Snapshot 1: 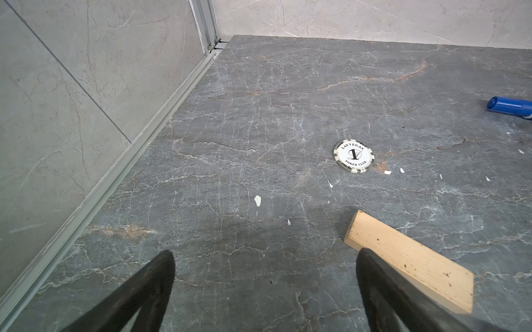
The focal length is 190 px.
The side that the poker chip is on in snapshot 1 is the right.
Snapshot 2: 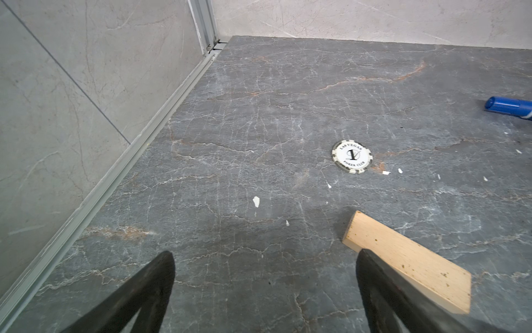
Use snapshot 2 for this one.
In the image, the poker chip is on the right.
